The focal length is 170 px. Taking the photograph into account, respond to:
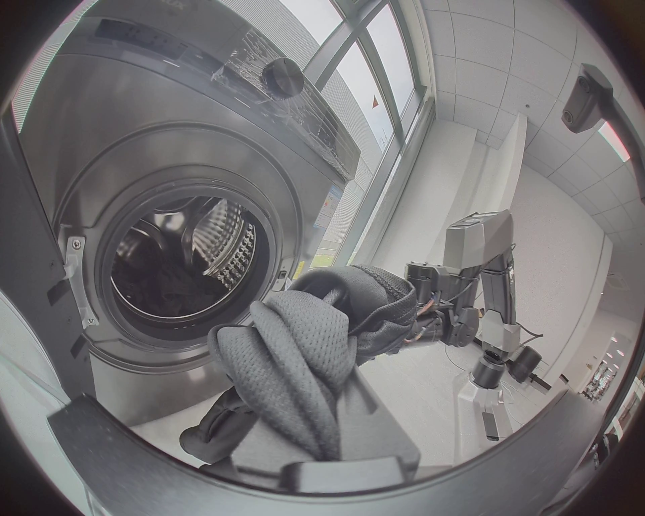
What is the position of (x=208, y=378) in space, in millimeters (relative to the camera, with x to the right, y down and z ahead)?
(-302, 321, 354)

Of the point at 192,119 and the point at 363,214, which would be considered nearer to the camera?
the point at 192,119

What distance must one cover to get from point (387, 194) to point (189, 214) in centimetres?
216.6

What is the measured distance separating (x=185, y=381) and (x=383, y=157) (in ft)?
8.177

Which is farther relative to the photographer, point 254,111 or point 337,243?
point 337,243

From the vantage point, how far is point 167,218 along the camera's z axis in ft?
1.201

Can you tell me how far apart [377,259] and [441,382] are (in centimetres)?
171.5

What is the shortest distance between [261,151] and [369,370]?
1.076 meters

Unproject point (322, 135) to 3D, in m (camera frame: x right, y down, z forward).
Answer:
(0.001, -0.226, 0.282)

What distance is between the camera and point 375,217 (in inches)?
84.28

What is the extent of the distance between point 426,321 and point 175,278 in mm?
498

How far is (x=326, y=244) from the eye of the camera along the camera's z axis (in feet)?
6.292

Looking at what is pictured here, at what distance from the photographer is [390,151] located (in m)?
1.864

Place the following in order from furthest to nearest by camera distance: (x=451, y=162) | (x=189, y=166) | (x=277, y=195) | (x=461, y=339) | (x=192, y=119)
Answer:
(x=451, y=162) → (x=277, y=195) → (x=461, y=339) → (x=189, y=166) → (x=192, y=119)

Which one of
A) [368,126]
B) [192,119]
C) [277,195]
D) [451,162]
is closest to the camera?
[192,119]

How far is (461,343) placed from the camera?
0.208m

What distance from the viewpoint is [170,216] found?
0.368 m

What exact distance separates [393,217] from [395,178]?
525mm

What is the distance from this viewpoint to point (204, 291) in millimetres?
384

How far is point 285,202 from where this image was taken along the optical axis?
0.316m

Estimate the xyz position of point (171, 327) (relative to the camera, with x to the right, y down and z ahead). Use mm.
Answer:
(-315, 147, 280)

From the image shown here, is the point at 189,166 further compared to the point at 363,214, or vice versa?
the point at 363,214

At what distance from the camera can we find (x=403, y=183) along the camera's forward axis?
212.3 cm
